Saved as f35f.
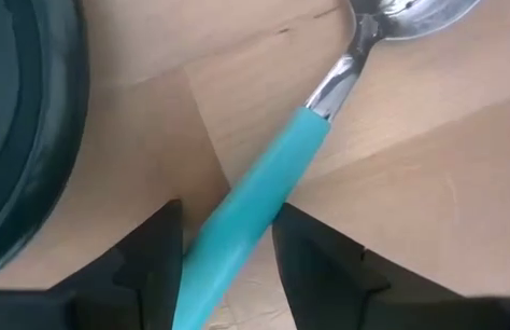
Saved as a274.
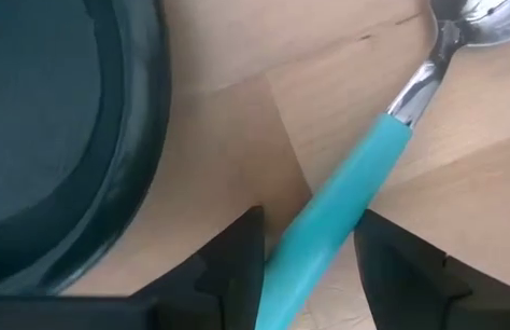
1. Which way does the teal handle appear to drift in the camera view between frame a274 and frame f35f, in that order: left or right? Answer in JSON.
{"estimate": "left"}
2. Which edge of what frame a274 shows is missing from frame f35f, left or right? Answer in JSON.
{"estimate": "left"}
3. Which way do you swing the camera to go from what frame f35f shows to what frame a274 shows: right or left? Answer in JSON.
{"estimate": "left"}
